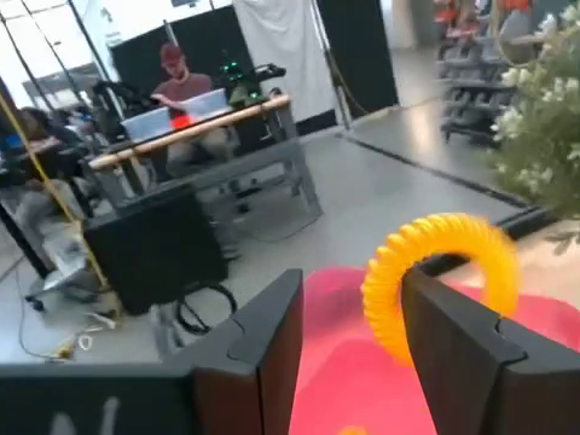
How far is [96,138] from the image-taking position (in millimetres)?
2840

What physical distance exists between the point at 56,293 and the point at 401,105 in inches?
173.12

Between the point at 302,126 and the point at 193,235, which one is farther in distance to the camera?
the point at 302,126

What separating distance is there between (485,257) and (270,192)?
11.475ft

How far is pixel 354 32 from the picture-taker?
491.9 cm

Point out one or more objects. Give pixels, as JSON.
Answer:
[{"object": "orange spring keychain", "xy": [442, 272]}]

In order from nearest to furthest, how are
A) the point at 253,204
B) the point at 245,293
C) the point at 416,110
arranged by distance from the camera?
1. the point at 245,293
2. the point at 253,204
3. the point at 416,110

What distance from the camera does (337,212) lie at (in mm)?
2824

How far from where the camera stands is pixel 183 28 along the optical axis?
172.16 inches

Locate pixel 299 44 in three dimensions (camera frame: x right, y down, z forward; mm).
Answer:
(119, -2154, 4873)

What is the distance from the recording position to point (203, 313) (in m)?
2.040

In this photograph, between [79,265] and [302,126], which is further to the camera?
[302,126]

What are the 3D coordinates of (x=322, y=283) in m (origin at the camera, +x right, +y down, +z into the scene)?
(0.027, 0.054, 0.320)

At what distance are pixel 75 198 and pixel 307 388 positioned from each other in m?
2.996

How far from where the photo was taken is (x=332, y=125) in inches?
203.27

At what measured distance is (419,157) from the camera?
11.017 feet

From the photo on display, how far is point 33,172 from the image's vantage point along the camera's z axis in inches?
97.15

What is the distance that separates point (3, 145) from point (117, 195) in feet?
2.124
